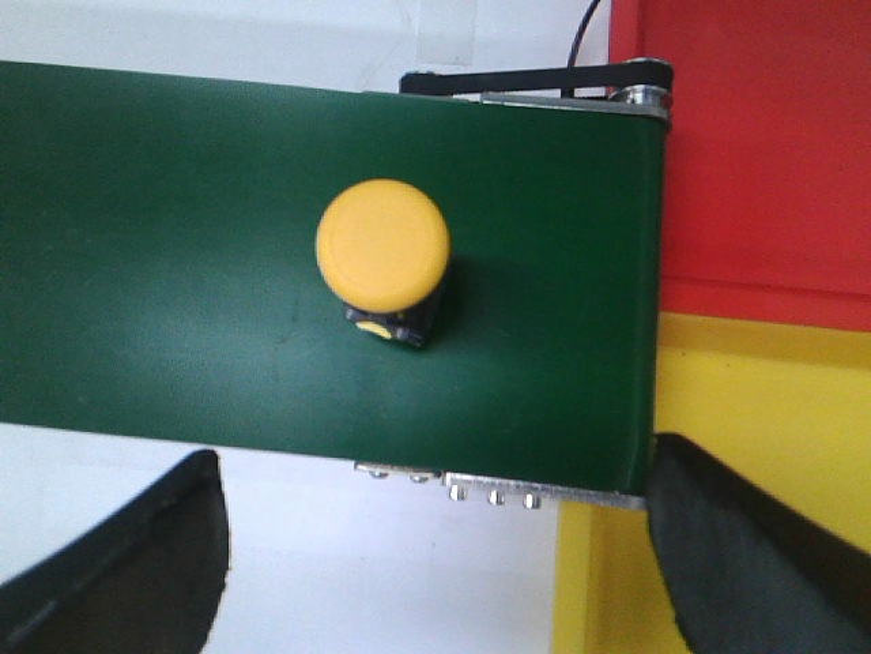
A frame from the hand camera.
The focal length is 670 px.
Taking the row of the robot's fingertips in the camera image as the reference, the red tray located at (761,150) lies above it.
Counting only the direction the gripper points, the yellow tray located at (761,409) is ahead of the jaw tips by 184 mm.
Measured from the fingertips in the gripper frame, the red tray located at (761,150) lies 163 mm right, 27 mm up and 254 mm forward.
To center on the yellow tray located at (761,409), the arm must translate right.
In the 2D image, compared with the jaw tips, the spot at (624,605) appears lower.
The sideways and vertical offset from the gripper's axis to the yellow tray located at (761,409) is 150 mm right and 83 mm down.
